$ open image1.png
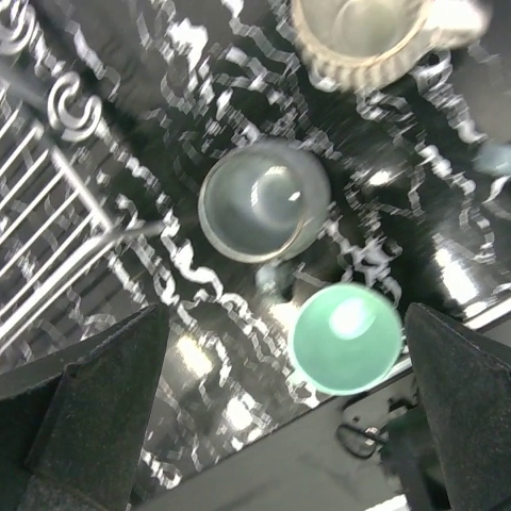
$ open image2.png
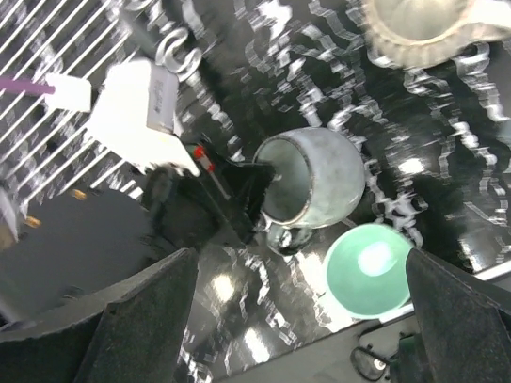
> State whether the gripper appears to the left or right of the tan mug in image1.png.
Left
